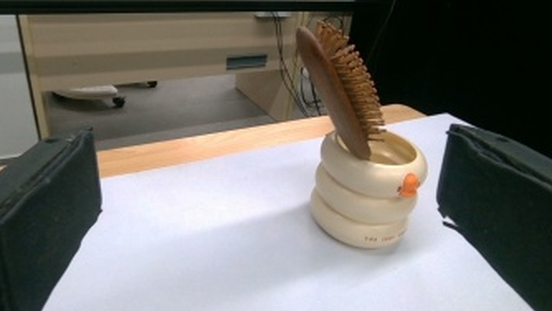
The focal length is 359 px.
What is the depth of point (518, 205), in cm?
7.0
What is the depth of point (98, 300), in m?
0.289
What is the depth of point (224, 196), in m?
0.425
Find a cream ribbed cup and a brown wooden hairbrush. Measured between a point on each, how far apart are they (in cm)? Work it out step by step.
Cream ribbed cup: at (369, 199), depth ≈ 33.6 cm
Brown wooden hairbrush: at (341, 86), depth ≈ 28.3 cm
Difference in the image plane ≈ 11.0 cm
Depth difference = 33.6 - 28.3 = 5.3 cm
Straight-line distance = √(difference in the image plane² + depth difference²) = √(11.0² + 5.3²) = 12.2 cm
